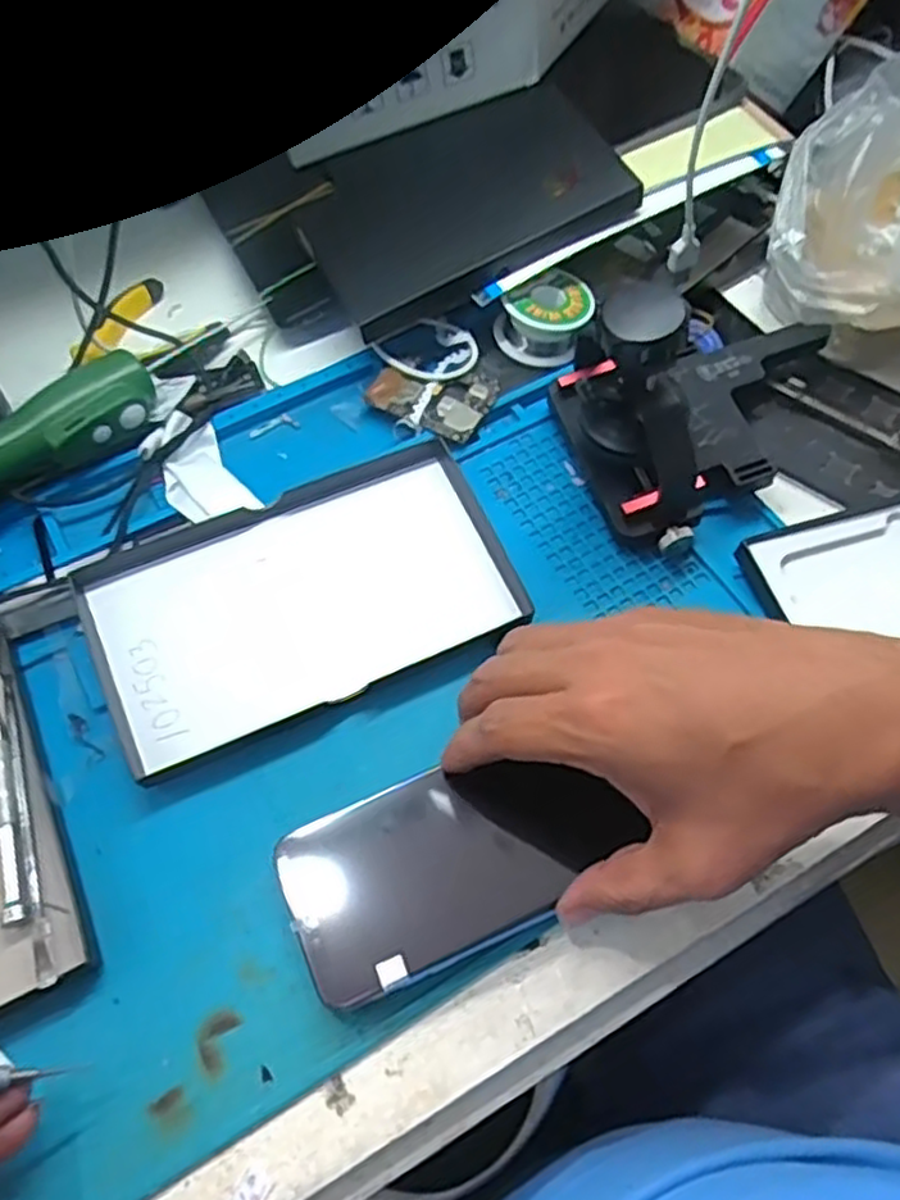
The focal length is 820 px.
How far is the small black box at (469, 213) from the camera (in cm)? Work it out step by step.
Endpoints: (321, 269), (595, 127)
Physical size ≈ 17.6 cm
Apparent size = √((595 - 321)² + (269 - 127)²) = 309 px
Distance = focal length · physical size / apparent size = 820 · 17.6 / 309 = 46.7 cm
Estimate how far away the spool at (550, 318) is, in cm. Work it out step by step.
Endpoints: (496, 319), (593, 318)
Physical size ≈ 5.7 cm
Apparent size = √((593 - 496)² + (319 - 318)²) = 97 px
Distance = focal length · physical size / apparent size = 820 · 5.7 / 97 = 48.2 cm
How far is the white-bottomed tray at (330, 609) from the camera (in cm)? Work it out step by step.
Endpoints: (102, 682), (492, 527)
Physical size ≈ 20.6 cm
Apparent size = √((492 - 102)² + (682 - 527)²) = 420 px
Distance = focal length · physical size / apparent size = 820 · 20.6 / 420 = 40.2 cm
